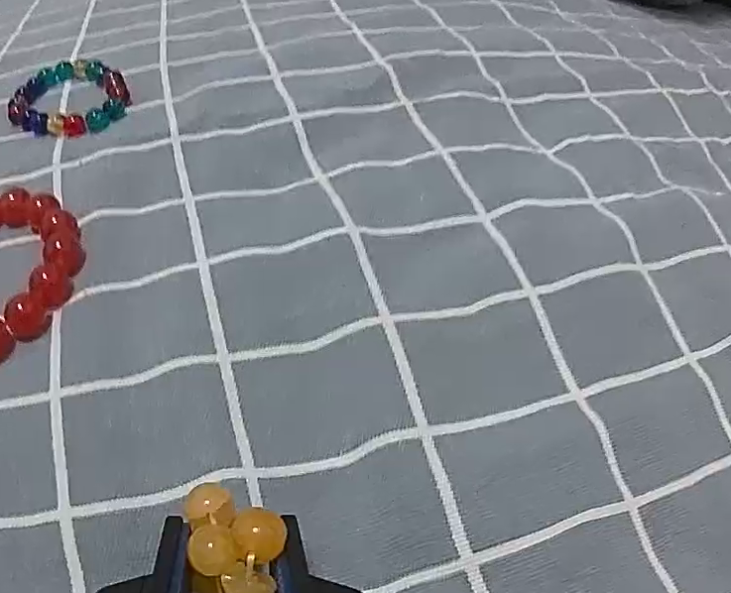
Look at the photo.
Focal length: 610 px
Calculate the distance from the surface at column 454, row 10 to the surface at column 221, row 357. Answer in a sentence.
Taking depth into account, the surface at column 454, row 10 and the surface at column 221, row 357 are 266 millimeters apart.
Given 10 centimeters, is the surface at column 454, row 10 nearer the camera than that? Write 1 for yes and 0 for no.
0
